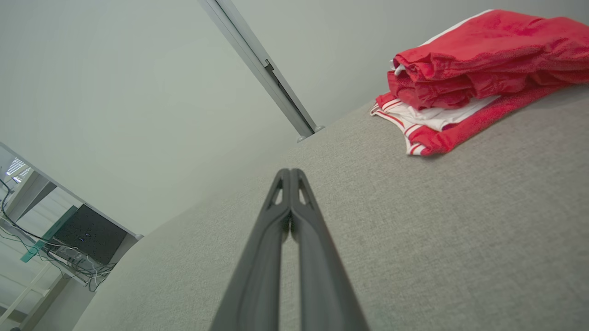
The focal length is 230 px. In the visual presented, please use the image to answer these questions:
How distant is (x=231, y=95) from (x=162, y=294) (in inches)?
21.25

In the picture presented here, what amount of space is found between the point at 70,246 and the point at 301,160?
210.4cm

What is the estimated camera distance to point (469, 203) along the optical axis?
0.175 m

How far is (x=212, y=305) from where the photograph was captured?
0.254 meters

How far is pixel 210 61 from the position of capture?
24.99 inches

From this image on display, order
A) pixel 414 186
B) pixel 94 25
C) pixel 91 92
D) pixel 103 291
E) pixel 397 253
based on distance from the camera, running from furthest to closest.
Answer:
1. pixel 91 92
2. pixel 94 25
3. pixel 103 291
4. pixel 414 186
5. pixel 397 253

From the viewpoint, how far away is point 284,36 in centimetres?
59.3

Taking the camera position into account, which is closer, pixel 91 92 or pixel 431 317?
pixel 431 317

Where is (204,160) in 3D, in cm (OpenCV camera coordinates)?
(-32.7, -0.7, 83.2)

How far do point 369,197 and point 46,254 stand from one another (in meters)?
2.255

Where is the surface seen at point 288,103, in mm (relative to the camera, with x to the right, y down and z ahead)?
(-12, -184, 703)

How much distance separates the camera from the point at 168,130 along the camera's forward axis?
2.514 feet

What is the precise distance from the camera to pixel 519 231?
0.145 metres

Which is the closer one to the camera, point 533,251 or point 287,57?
point 533,251

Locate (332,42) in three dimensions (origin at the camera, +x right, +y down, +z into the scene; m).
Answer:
(0.106, -0.319, 0.598)

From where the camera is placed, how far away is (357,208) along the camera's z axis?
0.234m

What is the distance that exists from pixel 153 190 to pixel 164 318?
0.771 metres

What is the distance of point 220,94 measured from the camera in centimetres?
68.7

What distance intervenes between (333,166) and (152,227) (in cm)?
110.4

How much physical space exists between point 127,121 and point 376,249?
868mm

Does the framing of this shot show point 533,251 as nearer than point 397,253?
Yes

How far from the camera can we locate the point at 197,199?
951 mm

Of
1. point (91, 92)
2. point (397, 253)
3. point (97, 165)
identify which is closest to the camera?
point (397, 253)
